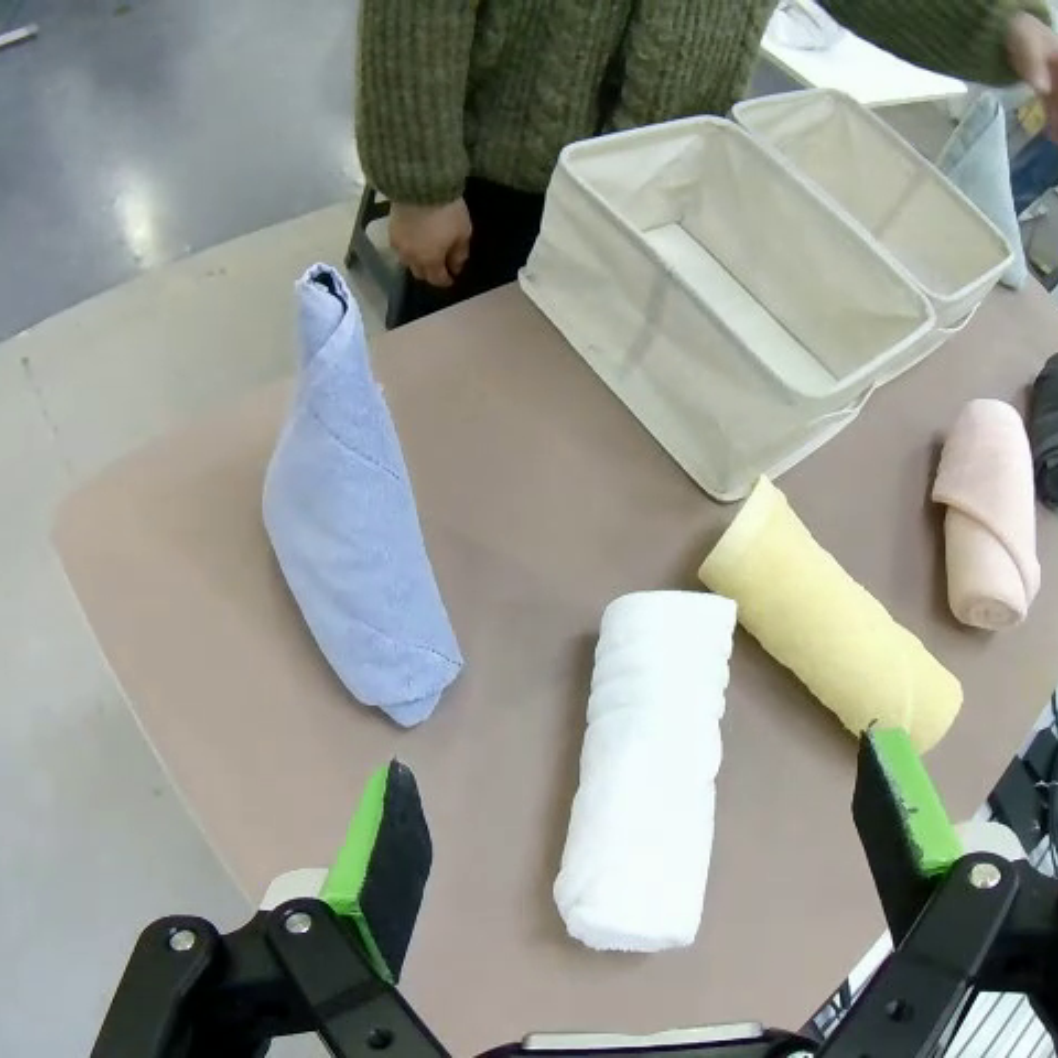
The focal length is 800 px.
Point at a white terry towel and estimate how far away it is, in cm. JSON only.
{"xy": [629, 891], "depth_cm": 40.4}
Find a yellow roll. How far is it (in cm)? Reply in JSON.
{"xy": [814, 618], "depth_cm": 51.6}
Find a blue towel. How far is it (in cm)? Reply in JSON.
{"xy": [340, 505], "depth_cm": 42.1}
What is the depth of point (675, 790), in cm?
43.7
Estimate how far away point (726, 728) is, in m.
0.540
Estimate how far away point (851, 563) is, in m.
0.633
